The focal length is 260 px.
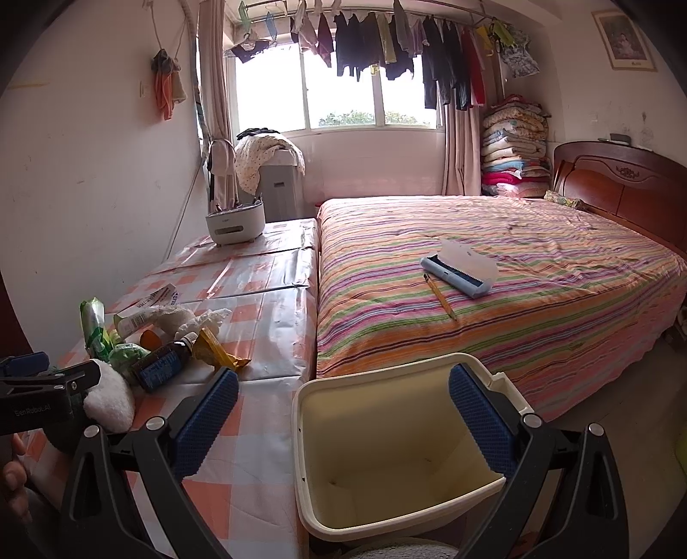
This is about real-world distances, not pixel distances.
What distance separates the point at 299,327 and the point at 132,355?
10.03 inches

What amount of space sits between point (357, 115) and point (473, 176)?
1.386 meters

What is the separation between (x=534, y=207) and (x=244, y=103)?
110.49 inches

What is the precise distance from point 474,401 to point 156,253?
131.6cm

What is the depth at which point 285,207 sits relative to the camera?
214.9cm

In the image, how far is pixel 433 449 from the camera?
33.1 cm

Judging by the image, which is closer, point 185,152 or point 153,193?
point 153,193

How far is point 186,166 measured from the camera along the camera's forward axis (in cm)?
125.1

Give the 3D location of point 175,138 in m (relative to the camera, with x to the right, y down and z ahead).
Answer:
(-0.952, -0.874, 1.080)

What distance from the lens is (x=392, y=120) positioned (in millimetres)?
2407

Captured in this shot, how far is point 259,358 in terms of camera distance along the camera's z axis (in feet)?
1.082

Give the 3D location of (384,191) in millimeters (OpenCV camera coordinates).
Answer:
(452, -1111, 2722)

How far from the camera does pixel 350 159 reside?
253.2cm

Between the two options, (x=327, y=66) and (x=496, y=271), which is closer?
(x=496, y=271)

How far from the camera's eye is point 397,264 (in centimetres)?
54.8

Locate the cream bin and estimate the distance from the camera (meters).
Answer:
(386,456), 0.329 meters

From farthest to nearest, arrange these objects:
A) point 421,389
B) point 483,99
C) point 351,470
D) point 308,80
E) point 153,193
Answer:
point 308,80, point 483,99, point 153,193, point 351,470, point 421,389

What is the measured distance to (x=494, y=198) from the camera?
1.469m
